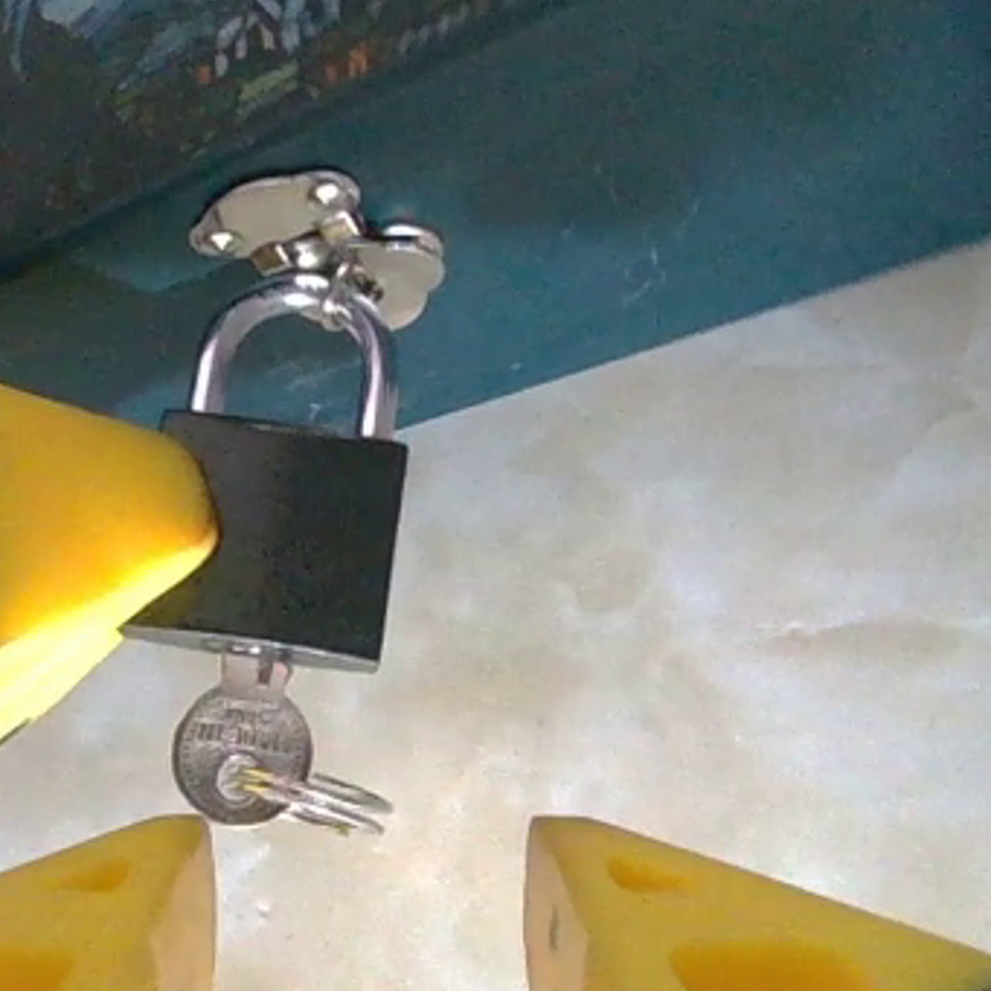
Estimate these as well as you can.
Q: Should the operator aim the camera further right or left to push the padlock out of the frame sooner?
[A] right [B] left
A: A
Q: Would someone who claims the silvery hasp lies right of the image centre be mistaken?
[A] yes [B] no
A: A
